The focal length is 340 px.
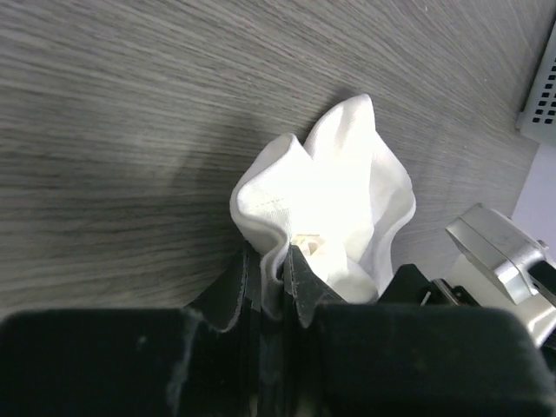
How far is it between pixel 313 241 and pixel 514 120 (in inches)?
16.74

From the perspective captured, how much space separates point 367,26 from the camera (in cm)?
17.8

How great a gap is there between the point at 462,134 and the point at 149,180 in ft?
1.016

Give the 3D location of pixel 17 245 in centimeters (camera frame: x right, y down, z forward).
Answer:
(-7.6, 1.0, 9.8)

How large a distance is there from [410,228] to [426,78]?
129 mm

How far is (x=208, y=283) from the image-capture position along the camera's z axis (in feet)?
0.509

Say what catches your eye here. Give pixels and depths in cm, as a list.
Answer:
- cream-white t-shirt (323,186): 17.7 cm
- table (122,114): 10.7 cm

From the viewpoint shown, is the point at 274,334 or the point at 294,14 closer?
the point at 274,334

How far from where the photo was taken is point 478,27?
0.275 meters

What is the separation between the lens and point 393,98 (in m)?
0.217

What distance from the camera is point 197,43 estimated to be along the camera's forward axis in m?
0.117

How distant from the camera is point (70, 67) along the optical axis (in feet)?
0.307

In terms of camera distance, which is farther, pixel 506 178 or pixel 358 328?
pixel 506 178

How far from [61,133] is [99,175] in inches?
0.64

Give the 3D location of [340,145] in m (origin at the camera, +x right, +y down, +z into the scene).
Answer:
(0.031, -0.033, 0.173)

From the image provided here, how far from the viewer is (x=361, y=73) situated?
0.610 ft

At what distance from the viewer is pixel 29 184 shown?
0.313 feet
